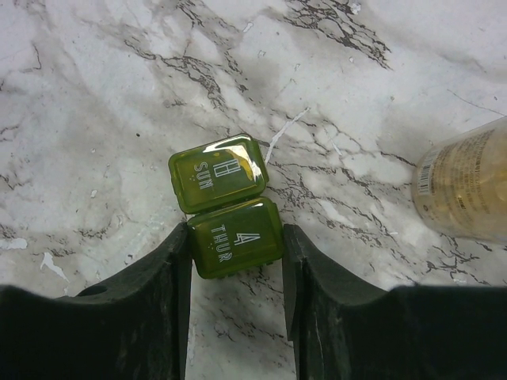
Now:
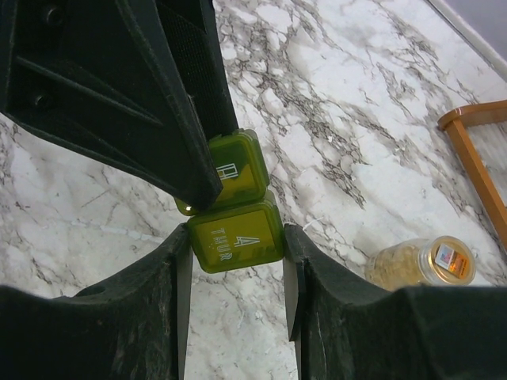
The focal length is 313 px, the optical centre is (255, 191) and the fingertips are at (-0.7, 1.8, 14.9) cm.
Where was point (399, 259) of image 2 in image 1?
[490, 164]
